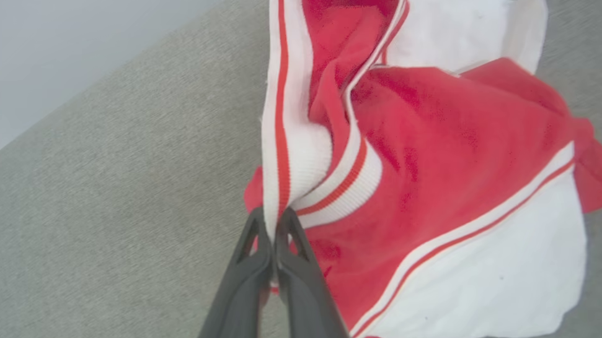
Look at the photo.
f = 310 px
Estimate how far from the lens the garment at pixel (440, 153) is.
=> 0.157 metres
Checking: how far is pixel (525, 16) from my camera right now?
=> 0.211 metres
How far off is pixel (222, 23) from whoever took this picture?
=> 0.265 metres
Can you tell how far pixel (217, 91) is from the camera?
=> 0.250 metres
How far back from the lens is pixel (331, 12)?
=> 0.175 metres
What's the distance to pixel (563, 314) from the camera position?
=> 0.195 metres
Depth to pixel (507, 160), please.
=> 0.159 metres
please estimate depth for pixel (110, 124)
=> 0.261 metres
